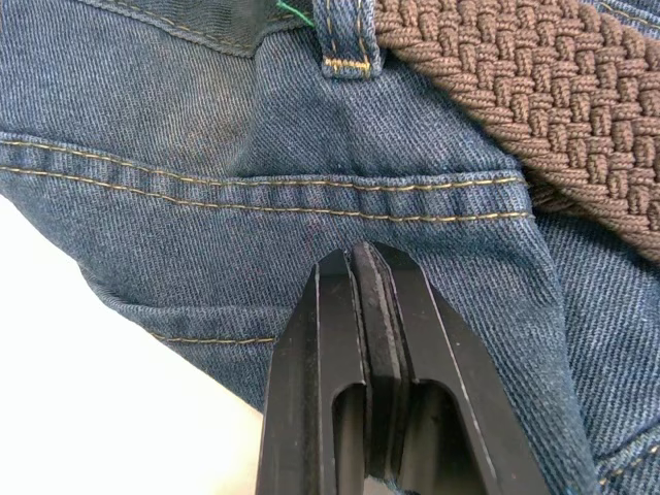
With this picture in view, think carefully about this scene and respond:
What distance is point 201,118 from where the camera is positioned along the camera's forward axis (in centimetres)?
11.6

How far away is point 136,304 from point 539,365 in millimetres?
100

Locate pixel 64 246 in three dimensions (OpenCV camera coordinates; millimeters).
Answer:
(-75, 1, 117)

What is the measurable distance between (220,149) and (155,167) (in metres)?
0.018

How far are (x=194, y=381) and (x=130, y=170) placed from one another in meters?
0.059

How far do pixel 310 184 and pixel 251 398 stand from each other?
0.056m

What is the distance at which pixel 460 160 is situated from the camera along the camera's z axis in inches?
3.51

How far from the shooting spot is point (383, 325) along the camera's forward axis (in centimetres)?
6.6

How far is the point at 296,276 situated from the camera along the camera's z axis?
10.3 cm

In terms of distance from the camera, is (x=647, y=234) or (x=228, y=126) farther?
(x=228, y=126)

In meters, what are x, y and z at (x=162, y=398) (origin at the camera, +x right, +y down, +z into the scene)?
(-0.043, 0.041, 0.106)

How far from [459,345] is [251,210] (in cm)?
6.4

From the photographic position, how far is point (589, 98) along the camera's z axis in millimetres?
83

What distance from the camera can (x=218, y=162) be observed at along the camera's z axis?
11.2 centimetres

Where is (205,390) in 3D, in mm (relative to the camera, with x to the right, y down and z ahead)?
(-31, 38, 103)

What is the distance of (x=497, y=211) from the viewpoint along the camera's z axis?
0.087 meters

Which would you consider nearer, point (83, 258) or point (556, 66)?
point (556, 66)

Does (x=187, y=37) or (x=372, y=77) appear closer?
(x=372, y=77)

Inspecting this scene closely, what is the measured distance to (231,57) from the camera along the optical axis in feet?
0.392

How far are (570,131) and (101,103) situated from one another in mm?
121

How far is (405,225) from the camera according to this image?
0.094 m
